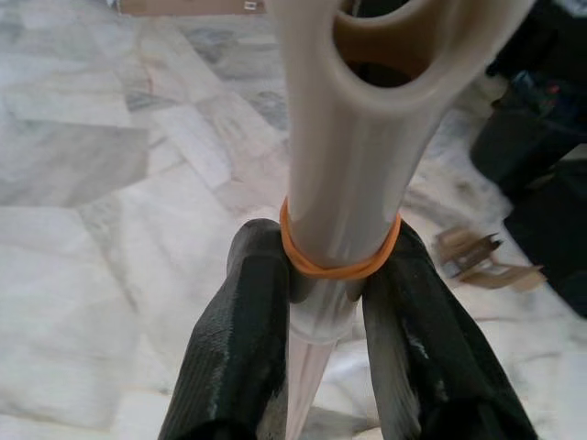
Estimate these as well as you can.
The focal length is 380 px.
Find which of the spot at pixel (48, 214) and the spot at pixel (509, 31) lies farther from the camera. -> That's the spot at pixel (48, 214).
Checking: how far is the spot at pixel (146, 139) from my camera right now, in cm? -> About 105.5 cm.
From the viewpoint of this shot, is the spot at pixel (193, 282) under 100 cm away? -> yes
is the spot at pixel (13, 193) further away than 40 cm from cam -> yes
